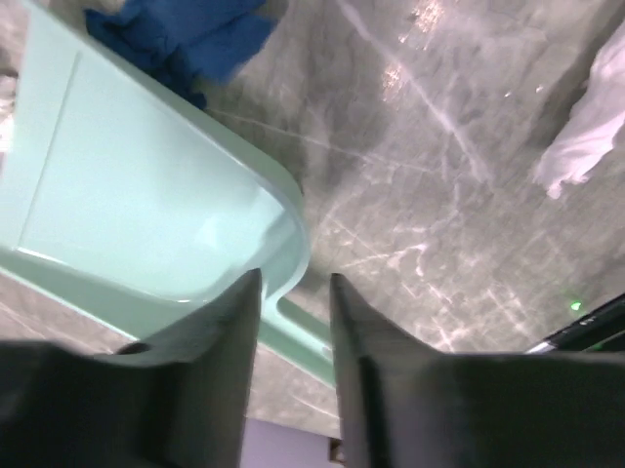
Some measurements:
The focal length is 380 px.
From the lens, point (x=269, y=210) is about 17.0 cm away.
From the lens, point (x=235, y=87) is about 14.2 cm away.
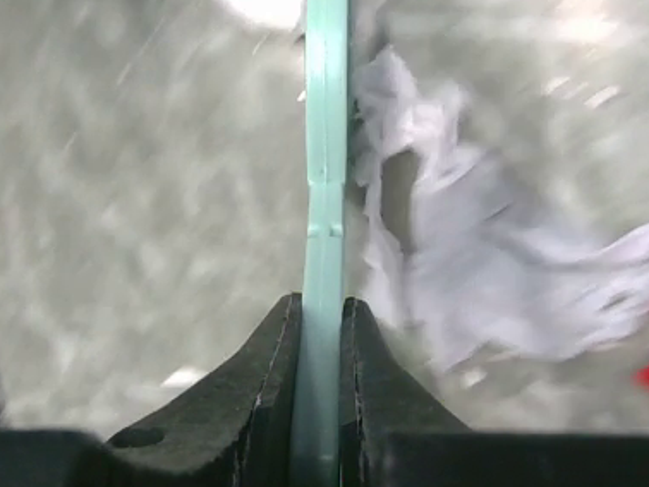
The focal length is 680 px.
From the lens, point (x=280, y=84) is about 29.2 cm away.
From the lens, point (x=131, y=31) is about 30.8 cm away.
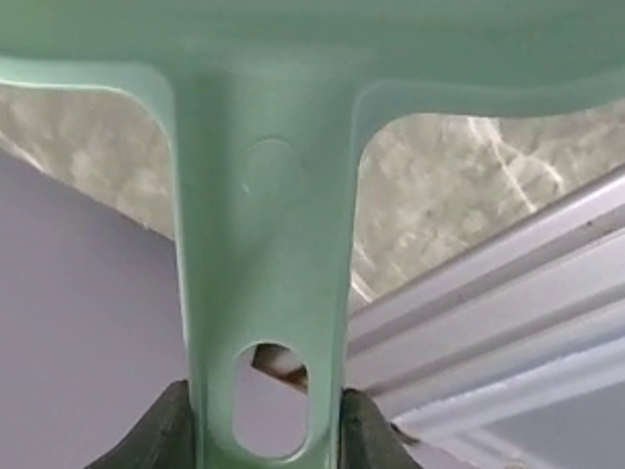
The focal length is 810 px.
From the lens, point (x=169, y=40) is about 11.7 cm away.
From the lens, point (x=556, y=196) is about 23.5 cm away.
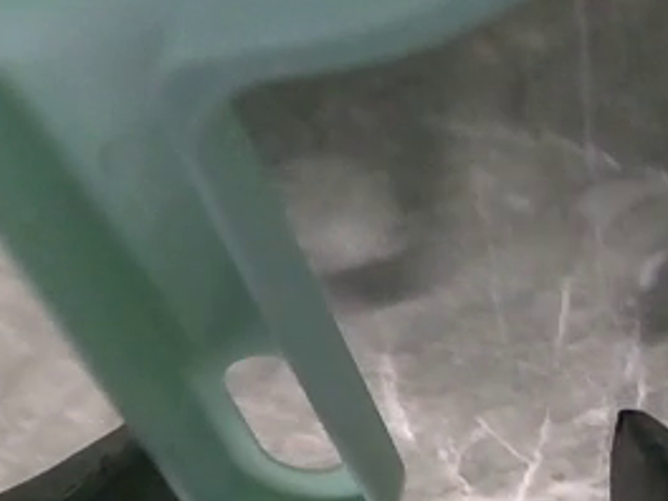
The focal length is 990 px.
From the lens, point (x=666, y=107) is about 12.1 cm away.
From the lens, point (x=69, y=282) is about 11.3 cm away.
